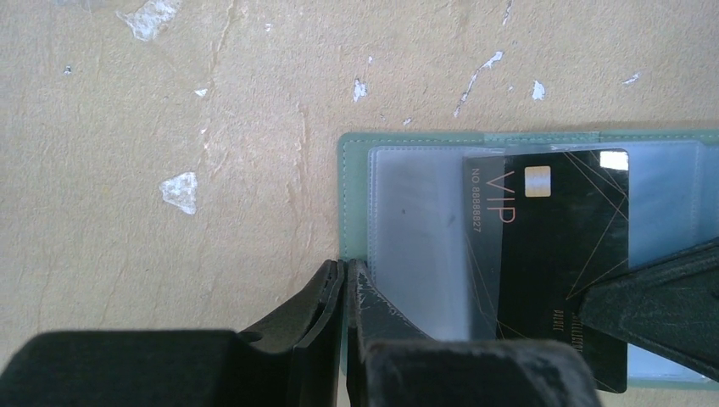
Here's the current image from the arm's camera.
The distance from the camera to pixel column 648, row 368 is 15.5 cm.
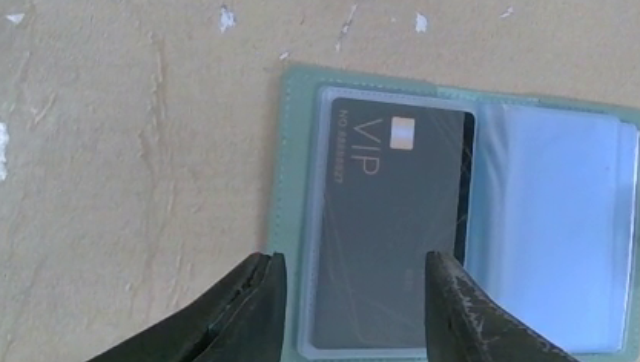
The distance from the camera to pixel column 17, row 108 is 21.2 cm.
